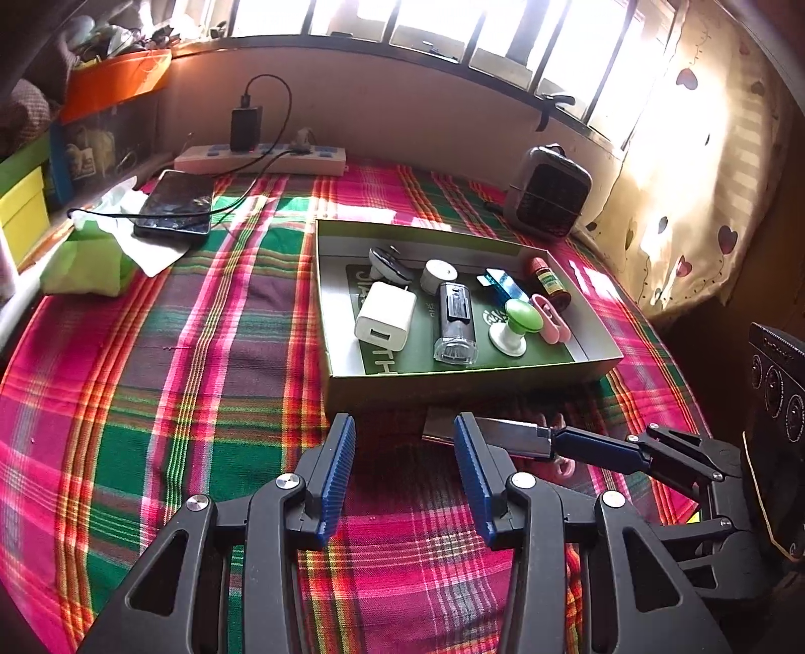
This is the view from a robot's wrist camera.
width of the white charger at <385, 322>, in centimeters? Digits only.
3

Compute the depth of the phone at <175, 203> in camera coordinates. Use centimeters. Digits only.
22

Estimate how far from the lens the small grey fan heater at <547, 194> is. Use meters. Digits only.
0.37

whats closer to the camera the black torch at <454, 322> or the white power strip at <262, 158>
black torch

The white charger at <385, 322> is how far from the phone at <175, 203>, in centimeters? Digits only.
25

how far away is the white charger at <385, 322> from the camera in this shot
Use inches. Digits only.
7

